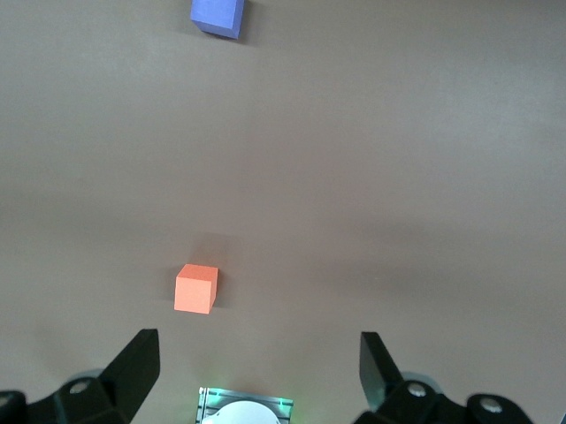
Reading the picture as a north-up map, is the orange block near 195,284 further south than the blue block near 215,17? Yes
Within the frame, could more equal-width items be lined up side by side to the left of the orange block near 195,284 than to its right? No
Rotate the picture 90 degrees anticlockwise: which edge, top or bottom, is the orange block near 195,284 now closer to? Bottom
